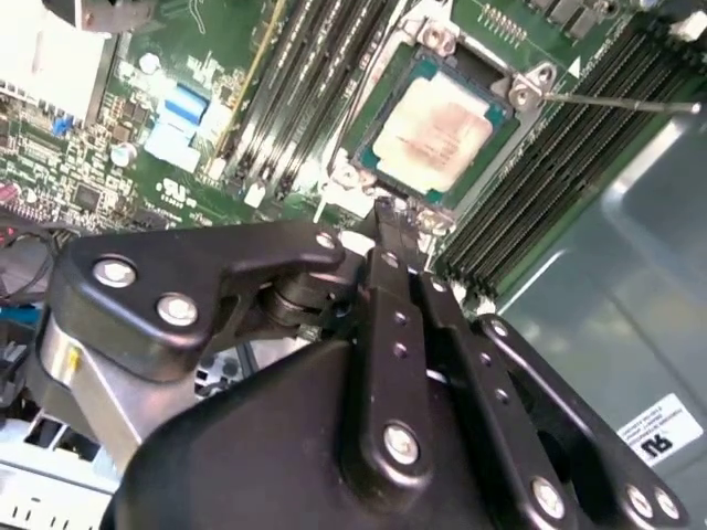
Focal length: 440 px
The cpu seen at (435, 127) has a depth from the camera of 8 inches.
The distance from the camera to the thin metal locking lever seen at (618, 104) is 6 inches.
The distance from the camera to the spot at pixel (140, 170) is 8 inches.
